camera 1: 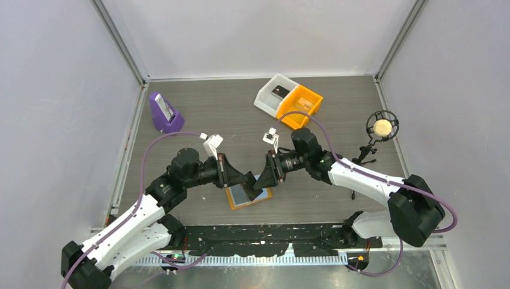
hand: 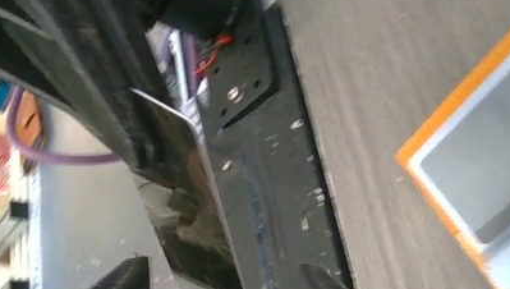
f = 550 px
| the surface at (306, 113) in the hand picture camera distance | 38.1 cm |
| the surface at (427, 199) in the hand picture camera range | 29.0 cm |
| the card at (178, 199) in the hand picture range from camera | 13.6 cm |
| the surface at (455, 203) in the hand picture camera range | 26.9 cm |
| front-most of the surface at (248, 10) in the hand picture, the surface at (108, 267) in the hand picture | The surface at (248, 10) in the hand picture |
